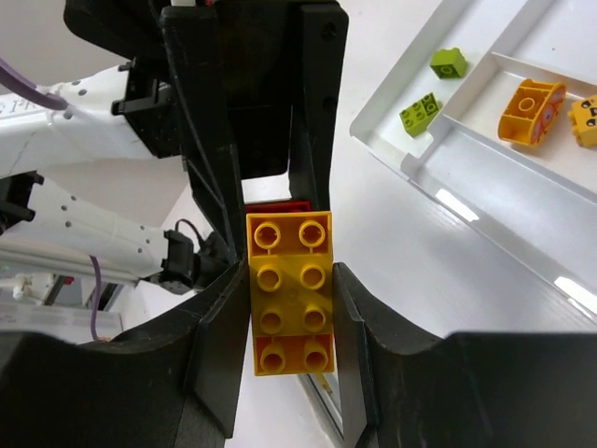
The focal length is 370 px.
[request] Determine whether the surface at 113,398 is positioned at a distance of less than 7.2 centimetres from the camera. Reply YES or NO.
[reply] YES
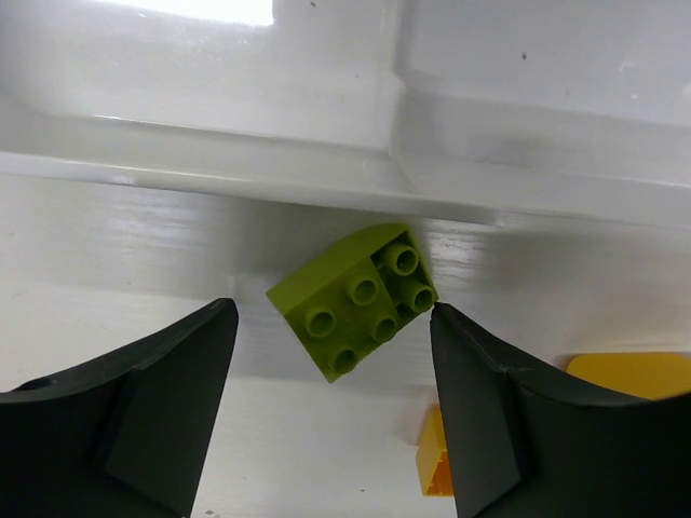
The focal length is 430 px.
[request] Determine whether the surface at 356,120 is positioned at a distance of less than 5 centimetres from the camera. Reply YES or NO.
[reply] NO
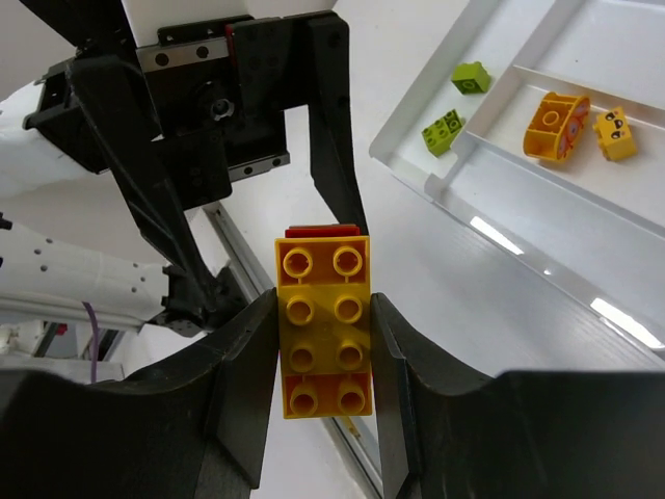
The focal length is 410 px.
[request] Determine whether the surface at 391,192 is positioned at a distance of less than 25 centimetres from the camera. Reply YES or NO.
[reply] NO
